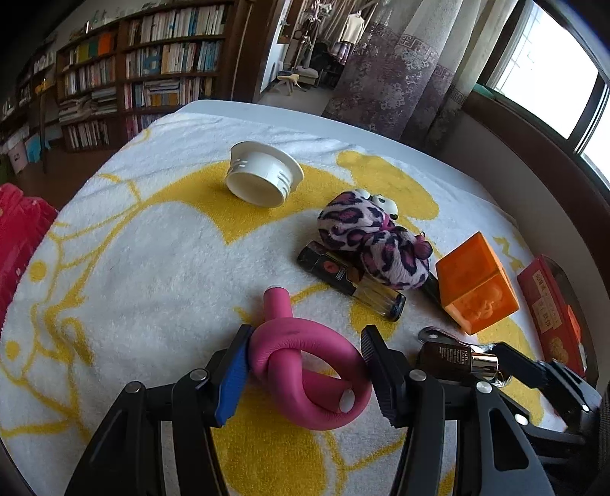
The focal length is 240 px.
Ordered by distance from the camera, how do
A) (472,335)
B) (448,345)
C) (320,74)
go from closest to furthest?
(448,345) < (472,335) < (320,74)

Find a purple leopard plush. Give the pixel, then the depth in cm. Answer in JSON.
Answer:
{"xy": [373, 240], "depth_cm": 14.5}

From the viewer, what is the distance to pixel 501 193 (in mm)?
494

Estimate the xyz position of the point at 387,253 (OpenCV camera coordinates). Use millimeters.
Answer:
(49, -9, 138)

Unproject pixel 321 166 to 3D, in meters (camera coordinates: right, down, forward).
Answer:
(0.015, -0.117, 0.254)

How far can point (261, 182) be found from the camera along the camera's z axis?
15.7 cm

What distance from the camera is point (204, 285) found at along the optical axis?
0.440 feet

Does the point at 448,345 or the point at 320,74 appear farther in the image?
the point at 320,74

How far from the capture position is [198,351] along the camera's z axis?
0.361ft

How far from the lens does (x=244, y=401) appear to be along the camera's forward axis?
10.2 cm

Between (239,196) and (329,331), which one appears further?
(239,196)

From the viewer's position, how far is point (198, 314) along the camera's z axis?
12.3cm

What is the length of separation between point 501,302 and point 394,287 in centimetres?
9.3

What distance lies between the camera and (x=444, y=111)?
634 millimetres

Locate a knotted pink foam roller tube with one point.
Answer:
(301,366)

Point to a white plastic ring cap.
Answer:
[263,175]

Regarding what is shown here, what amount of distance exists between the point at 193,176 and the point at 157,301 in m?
0.13

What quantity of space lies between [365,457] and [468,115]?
1.01 m

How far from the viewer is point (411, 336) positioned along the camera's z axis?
0.15m

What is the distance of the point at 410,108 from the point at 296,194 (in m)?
0.64
